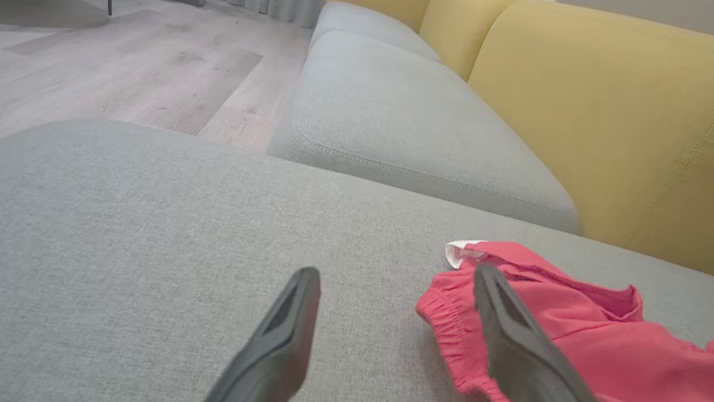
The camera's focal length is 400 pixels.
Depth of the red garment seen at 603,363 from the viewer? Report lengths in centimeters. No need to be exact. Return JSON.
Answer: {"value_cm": 19}
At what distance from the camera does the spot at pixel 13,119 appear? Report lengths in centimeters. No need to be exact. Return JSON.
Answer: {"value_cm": 107}
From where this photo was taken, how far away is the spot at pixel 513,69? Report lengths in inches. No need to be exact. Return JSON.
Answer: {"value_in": 48}
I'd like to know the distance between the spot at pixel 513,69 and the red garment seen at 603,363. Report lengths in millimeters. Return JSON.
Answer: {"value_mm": 1193}
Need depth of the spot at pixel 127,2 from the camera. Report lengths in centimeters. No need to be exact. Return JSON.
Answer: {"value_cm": 246}
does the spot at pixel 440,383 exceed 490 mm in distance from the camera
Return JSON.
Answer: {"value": false}
